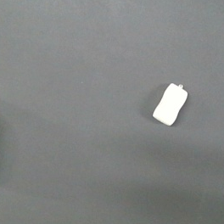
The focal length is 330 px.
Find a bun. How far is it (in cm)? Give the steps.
Pixel: (169, 106)
Edge pixels: (160, 122), (181, 84)
Size in the image = √((181 − 160)² + (122 − 84)²) = 43 px
Physical size ≈ 7.0 cm
Depth = focal length × physical size / size in the image = 330 × 7.0 / 43 = 53.7 cm
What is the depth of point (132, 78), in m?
0.543
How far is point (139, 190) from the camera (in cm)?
59.0
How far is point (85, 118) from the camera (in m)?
0.564
